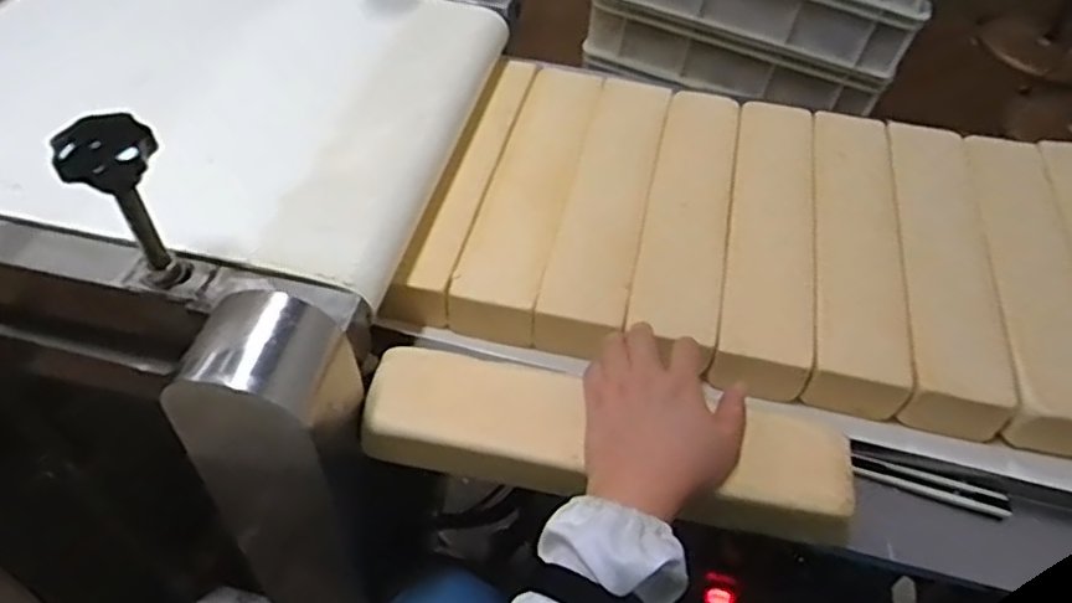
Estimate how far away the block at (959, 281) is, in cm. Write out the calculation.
Edges: (947, 131), (957, 438)
Actual span ≈ 29.4 cm
Apparent span = √((957 − 947)² + (438 − 131)²) = 307 px
Focal length ≈ 770 px
Depth = focal length × actual span / apparent span = 770 × 29.4 / 307 = 73.7 cm
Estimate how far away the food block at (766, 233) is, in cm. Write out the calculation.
Edges: (792, 107), (756, 397)
Actual span ≈ 28.5 cm
Apparent span = √((792 − 756)² + (397 − 107)²) = 292 px
Depth = focal length × actual span / apparent span = 770 × 28.5 / 292 = 75.2 cm
